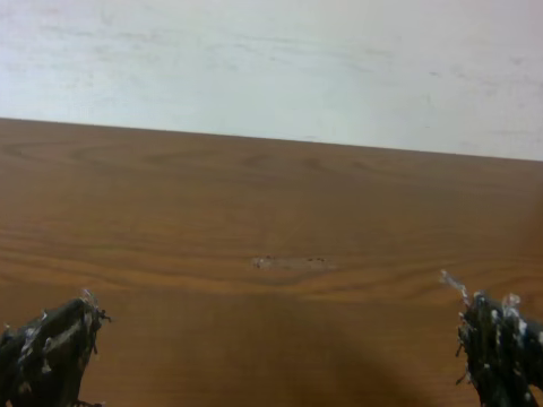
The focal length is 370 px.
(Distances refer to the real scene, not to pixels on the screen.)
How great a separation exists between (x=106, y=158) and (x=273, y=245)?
28.0 cm

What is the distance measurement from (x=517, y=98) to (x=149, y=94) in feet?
1.936

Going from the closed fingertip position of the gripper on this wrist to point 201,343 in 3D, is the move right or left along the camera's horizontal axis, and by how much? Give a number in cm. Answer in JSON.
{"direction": "left", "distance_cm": 5.2}

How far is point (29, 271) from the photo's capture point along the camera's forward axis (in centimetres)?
32.1

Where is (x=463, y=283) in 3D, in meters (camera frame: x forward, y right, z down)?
(0.361, 0.189, 0.079)

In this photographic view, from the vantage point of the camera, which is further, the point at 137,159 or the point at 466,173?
the point at 466,173

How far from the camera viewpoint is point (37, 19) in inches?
20.12

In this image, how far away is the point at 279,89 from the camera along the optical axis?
57.2cm

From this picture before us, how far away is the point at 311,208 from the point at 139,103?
0.331 meters

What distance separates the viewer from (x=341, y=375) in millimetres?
266

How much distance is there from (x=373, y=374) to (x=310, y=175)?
0.300 m

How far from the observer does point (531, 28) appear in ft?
1.758

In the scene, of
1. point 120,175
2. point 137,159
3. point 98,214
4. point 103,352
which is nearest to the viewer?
point 103,352

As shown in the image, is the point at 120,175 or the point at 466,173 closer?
the point at 120,175

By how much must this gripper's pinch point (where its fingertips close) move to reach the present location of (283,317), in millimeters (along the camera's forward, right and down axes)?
(211, 10, 60)

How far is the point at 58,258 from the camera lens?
0.338m

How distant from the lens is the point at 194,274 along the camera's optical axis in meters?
0.337

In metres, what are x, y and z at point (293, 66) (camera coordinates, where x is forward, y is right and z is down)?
(0.554, 0.033, -0.208)

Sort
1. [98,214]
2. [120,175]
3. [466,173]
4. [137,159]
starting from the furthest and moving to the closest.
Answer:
[466,173], [137,159], [120,175], [98,214]

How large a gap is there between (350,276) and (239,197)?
172 millimetres

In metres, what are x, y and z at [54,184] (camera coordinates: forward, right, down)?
(0.438, -0.260, -0.022)

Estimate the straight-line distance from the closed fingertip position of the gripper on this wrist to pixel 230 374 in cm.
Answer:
18.7

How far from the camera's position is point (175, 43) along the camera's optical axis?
1.750ft

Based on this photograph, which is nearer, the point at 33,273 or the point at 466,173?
the point at 33,273

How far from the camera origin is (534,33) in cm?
54.0

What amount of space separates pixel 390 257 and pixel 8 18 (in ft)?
1.971

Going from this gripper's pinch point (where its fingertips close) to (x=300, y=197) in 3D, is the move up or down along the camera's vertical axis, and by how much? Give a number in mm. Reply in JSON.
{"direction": "up", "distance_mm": 42}
